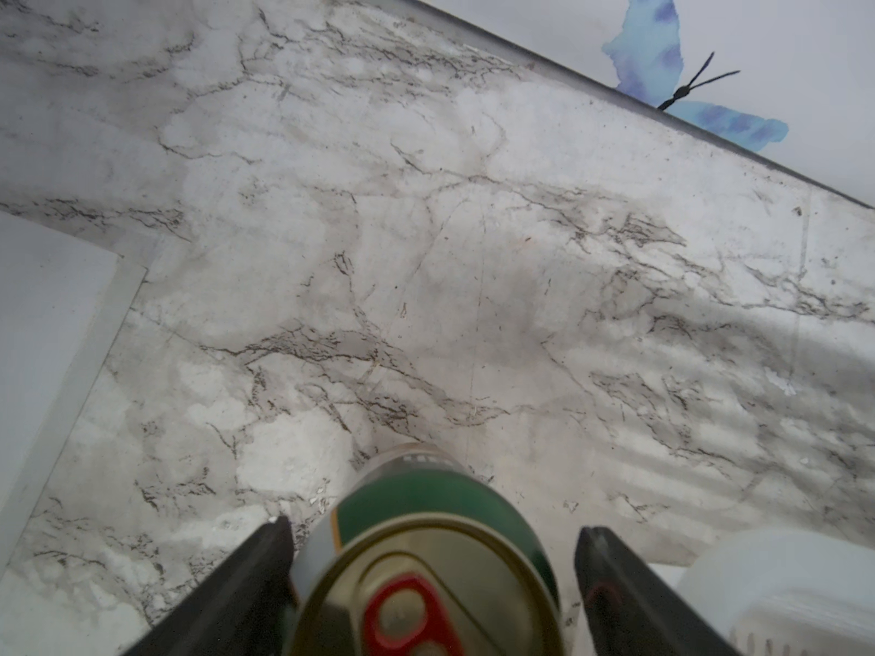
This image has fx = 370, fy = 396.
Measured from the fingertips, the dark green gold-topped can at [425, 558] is 0.026 meters away.
